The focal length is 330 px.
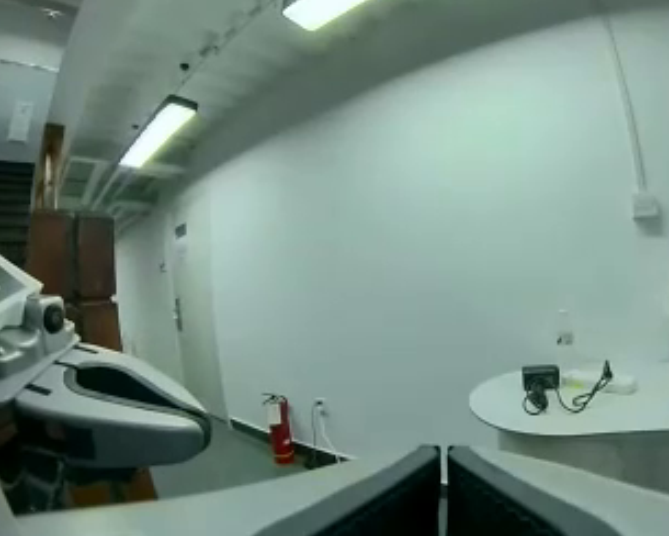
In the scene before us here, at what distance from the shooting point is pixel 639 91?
789 mm

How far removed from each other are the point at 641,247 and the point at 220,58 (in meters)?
2.488

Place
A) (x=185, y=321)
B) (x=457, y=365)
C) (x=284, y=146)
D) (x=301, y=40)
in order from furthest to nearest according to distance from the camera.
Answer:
(x=185, y=321) > (x=284, y=146) > (x=301, y=40) > (x=457, y=365)

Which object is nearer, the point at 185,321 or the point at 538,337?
the point at 538,337

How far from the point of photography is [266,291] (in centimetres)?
230.2

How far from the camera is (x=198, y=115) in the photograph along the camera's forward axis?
2.766m

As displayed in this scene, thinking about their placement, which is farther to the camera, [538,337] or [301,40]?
[301,40]

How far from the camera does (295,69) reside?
2148 mm

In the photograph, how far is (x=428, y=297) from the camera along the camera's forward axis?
1429 mm

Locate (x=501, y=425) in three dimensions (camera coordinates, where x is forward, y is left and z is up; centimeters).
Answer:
(68.1, -38.4, -38.7)

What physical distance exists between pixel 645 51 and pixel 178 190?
377.5 centimetres

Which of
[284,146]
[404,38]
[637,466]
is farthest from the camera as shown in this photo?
[284,146]

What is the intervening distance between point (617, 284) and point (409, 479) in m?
1.233

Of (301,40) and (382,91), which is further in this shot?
(301,40)

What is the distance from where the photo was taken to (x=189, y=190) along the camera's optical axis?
3.225 m

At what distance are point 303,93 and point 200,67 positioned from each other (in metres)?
0.684

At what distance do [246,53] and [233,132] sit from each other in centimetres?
75.4

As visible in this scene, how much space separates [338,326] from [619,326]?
1.368 meters

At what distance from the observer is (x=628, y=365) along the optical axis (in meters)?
0.800

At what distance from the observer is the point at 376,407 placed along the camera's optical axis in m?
1.665

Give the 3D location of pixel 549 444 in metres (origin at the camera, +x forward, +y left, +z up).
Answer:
(0.624, -0.496, -0.440)

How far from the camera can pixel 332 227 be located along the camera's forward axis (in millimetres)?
1854

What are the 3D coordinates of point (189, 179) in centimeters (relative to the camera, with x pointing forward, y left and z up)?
(323.4, 140.0, 83.3)
